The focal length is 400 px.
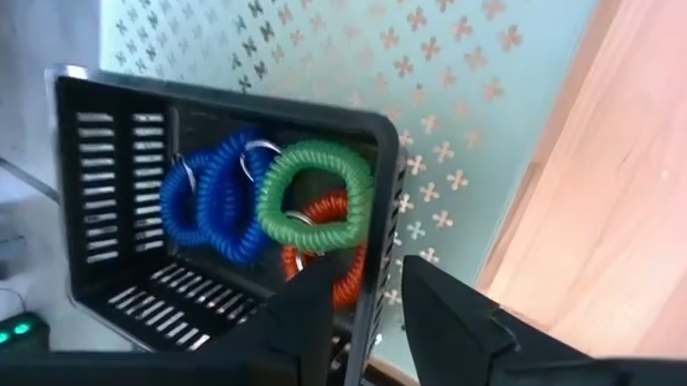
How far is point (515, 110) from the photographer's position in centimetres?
27.0

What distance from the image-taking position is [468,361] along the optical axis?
66mm

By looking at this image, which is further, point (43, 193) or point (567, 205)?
point (43, 193)

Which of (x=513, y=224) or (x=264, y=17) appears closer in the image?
(x=513, y=224)

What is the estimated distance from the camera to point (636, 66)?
237mm

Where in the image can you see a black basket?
(115, 189)

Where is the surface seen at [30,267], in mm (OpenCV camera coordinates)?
(-2092, 499, 2560)

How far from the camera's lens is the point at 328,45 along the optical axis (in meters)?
0.324

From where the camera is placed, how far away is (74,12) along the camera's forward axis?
5.898ft

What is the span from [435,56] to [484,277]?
0.166 m

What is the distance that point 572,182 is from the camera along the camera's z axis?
26.3 cm

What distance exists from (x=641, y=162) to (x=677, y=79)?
1.89 inches

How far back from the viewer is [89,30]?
177.2cm

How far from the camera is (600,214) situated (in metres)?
0.259

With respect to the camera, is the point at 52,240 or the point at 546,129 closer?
the point at 546,129

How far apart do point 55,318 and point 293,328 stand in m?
3.215

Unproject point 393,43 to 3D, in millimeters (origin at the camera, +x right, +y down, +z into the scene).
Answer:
(36, -110, 300)

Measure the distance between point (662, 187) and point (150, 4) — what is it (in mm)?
463
